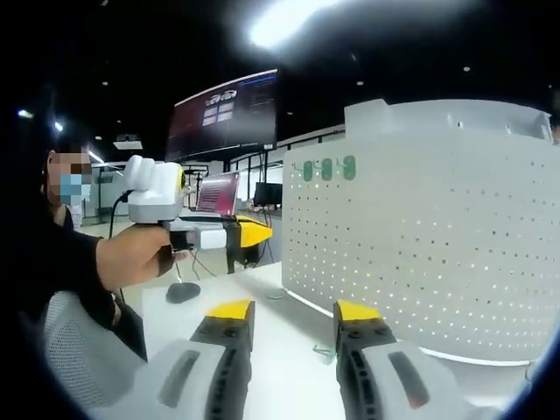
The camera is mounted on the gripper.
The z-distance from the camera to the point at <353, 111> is 8.9 ft.
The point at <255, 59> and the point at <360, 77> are 4.8 ft apart.
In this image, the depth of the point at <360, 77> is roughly 6.4 ft.
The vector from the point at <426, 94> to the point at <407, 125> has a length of 2.2 ft.
